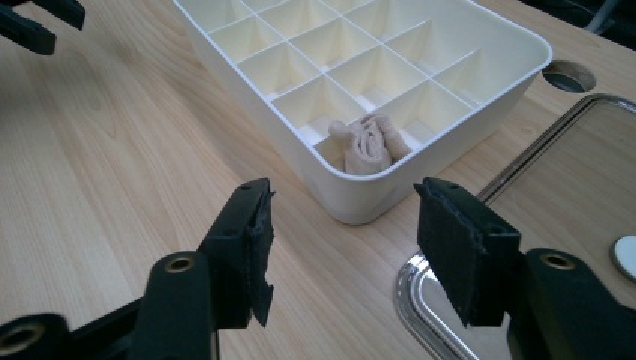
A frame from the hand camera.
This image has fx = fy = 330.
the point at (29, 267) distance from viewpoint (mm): 239
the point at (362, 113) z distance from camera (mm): 255
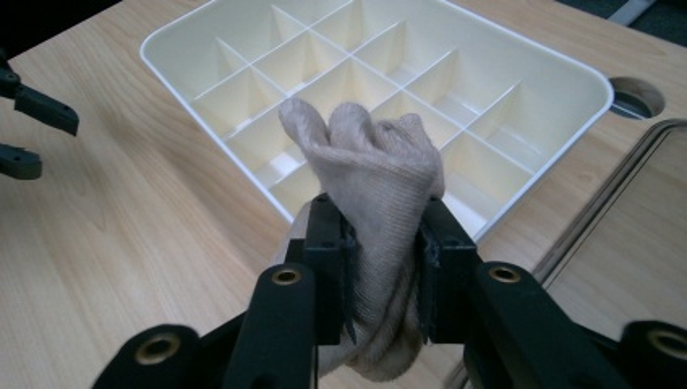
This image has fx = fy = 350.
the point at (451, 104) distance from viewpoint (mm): 309
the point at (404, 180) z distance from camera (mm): 79
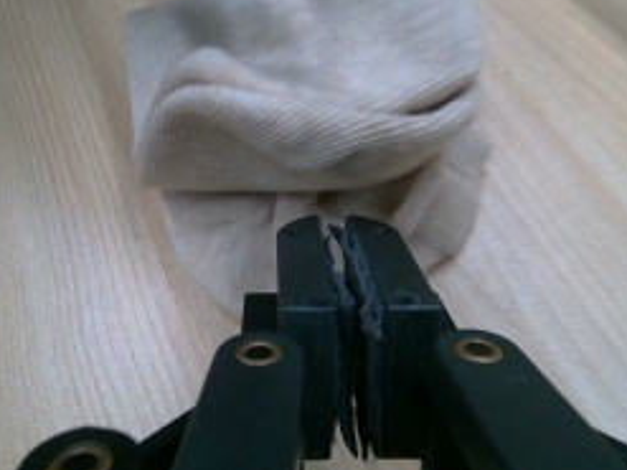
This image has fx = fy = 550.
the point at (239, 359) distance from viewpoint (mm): 61
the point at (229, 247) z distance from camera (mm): 108
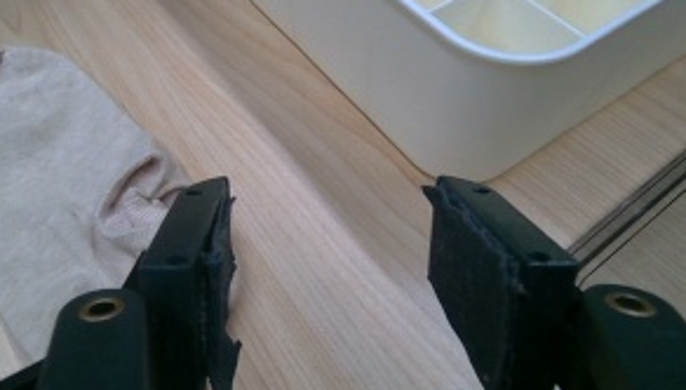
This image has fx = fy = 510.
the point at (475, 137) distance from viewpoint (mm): 179
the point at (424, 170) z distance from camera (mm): 214
